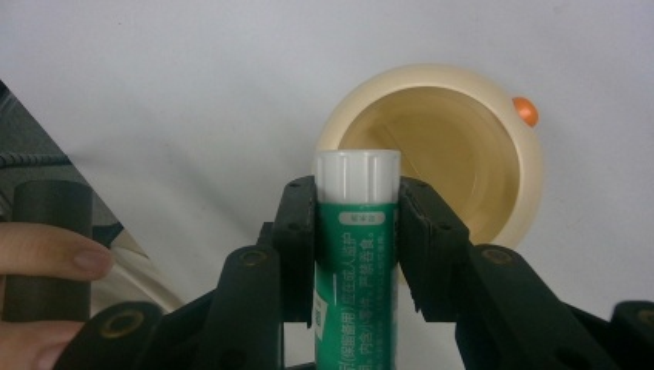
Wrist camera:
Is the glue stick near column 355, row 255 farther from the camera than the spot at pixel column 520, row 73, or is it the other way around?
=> spot at pixel column 520, row 73
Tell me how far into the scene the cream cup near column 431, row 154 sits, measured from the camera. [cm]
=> 23.4
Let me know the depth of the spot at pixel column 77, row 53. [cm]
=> 29.9
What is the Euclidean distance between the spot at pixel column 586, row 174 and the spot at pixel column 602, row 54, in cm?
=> 7.5
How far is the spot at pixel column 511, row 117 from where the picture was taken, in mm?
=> 134
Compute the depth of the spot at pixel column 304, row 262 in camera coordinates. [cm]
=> 7.7
